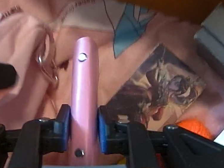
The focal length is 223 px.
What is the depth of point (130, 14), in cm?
21.4
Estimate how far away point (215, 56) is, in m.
0.14
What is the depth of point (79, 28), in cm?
21.7
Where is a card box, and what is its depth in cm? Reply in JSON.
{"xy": [160, 92], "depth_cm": 17.2}
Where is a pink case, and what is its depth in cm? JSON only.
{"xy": [85, 95], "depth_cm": 12.2}
